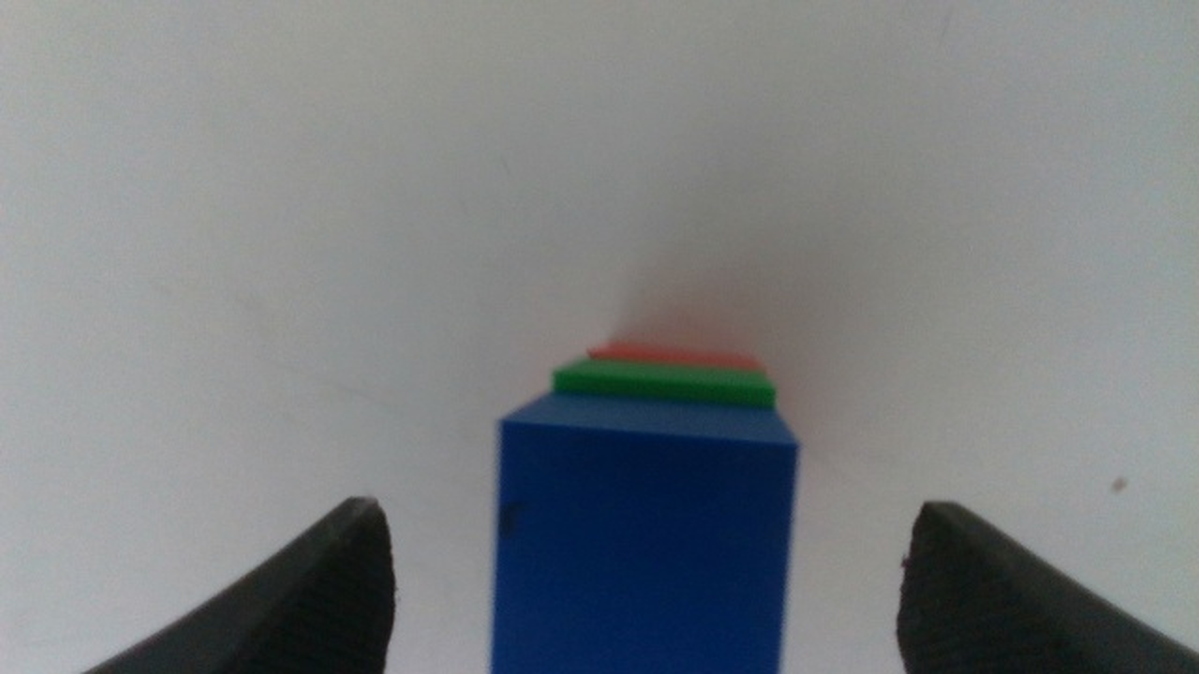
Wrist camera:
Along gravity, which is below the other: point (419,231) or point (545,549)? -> point (419,231)
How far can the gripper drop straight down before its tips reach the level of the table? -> 15.8 cm
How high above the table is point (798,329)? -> 0.0 cm
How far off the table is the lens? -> 27.6 cm
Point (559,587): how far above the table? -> 13.2 cm
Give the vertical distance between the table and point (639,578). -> 13.1 cm
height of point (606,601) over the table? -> 13.1 cm
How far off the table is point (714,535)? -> 13.1 cm
